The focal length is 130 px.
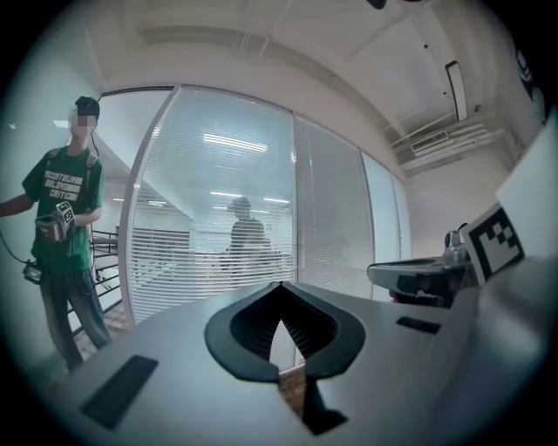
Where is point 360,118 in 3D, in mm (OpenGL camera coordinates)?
(1327, 1691, -1642)

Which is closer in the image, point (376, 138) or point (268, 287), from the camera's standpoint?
point (268, 287)

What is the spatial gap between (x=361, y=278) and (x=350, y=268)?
0.23 metres

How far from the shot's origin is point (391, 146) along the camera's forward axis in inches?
85.51

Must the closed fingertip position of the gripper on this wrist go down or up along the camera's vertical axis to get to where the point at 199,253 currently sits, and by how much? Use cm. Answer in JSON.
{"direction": "down", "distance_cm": 11.2}

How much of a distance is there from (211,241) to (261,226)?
0.29 metres

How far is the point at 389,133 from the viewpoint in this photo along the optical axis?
206.9 cm

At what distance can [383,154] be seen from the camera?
1.77 m

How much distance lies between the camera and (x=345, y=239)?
1.05 meters

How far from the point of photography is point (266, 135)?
2.753 ft

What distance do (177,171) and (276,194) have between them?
23.24 inches

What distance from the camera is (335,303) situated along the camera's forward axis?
67mm

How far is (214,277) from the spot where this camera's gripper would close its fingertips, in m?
0.65

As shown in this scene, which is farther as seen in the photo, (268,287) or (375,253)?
(375,253)

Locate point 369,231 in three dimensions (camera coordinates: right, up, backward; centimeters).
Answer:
(93.8, -10.8, -122.9)

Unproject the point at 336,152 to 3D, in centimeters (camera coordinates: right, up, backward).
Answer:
(56.5, 67.9, -116.2)

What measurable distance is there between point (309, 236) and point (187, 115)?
1160mm

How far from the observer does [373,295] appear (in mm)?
1179

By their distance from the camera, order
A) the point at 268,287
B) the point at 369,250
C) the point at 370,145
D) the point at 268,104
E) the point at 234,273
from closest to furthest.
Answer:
the point at 268,287, the point at 234,273, the point at 268,104, the point at 369,250, the point at 370,145

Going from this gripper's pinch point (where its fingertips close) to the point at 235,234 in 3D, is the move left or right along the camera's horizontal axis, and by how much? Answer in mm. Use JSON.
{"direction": "left", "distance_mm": 245}

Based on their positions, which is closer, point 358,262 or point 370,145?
point 358,262

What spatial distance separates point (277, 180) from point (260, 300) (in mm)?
821

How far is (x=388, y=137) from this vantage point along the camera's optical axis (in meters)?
2.14

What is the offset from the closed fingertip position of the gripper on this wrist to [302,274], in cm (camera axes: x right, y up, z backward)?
(13.9, -30.5, -72.2)

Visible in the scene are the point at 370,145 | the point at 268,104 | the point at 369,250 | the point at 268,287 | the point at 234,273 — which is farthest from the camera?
the point at 370,145

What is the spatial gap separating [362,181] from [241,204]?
1302 mm

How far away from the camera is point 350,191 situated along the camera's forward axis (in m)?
1.16
